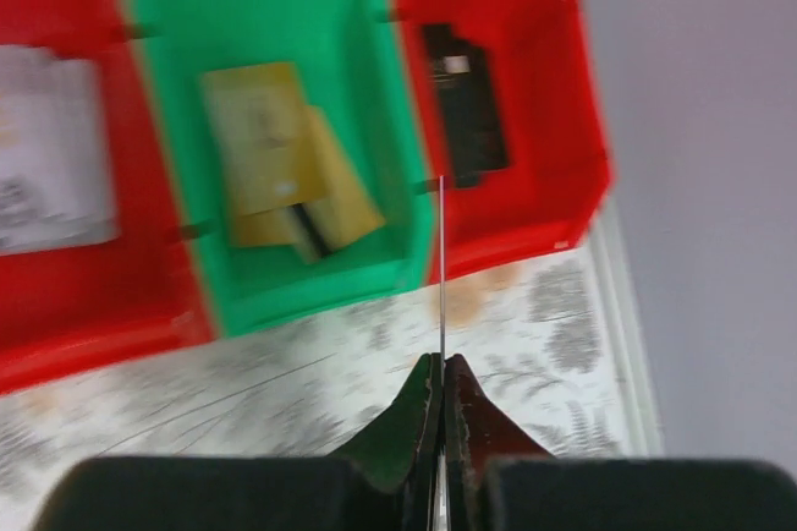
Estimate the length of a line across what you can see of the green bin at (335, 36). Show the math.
Physical span ≈ 11.9 cm
Edge pixels: (172, 171), (412, 108)
Span in pixels = √((412 − 172)² + (171 − 108)²) = 248 px
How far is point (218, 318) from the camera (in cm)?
27.0
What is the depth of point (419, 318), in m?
0.365
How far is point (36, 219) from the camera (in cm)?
26.7
